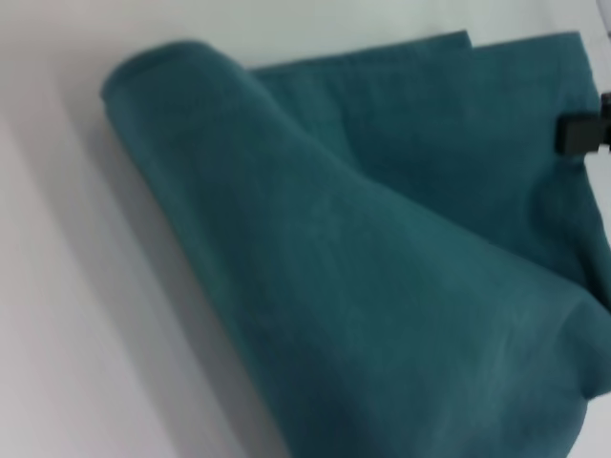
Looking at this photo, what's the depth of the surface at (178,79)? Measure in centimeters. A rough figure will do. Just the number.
17
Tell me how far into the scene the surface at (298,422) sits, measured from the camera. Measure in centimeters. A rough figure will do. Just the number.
17
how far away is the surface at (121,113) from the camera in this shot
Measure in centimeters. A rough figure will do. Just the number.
17
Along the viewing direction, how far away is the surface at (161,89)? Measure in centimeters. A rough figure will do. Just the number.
17
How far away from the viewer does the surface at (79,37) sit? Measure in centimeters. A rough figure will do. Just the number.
19
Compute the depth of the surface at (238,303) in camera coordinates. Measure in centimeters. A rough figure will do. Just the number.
17
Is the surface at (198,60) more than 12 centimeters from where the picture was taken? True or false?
True
